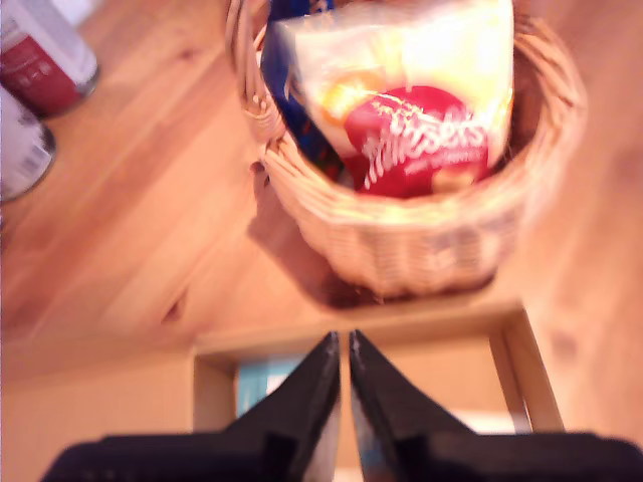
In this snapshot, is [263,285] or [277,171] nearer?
[277,171]

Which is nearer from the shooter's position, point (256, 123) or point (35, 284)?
point (256, 123)

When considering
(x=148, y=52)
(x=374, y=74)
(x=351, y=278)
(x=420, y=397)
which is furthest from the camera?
(x=148, y=52)

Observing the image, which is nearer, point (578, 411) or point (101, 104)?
point (578, 411)

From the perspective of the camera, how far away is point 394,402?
0.293 ft

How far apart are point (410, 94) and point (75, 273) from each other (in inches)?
12.38

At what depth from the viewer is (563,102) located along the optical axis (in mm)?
243

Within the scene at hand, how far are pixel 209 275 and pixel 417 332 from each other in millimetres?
174

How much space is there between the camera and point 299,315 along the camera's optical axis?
34.5 centimetres

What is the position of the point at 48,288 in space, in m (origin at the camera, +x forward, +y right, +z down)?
(0.389, -0.238, 0.036)

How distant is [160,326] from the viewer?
36.0 centimetres

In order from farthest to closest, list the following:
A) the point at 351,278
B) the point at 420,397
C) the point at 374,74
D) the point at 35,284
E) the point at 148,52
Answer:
1. the point at 148,52
2. the point at 35,284
3. the point at 351,278
4. the point at 374,74
5. the point at 420,397

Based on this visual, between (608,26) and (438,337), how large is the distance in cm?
32.1

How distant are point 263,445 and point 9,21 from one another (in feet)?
1.510

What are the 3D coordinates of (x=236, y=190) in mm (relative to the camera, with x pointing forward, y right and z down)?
(398, -81, -49)

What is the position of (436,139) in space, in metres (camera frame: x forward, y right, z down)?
(0.251, 0.060, -0.059)

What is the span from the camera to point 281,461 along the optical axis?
2.55 inches

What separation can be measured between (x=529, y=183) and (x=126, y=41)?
17.88 inches

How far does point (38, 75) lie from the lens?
0.422 metres

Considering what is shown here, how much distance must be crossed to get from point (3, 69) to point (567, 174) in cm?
48.6

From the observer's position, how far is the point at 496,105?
26.0 centimetres

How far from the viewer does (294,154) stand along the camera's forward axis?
0.846ft

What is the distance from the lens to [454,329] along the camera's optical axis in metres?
0.297
